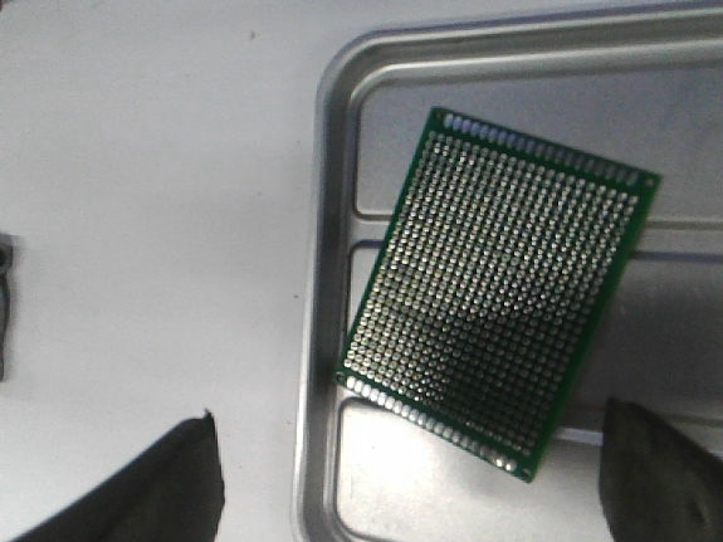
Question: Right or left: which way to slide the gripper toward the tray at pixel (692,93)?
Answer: Right.

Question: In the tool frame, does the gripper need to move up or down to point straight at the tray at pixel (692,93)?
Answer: Up.

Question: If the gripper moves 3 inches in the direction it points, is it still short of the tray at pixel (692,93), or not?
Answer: No.

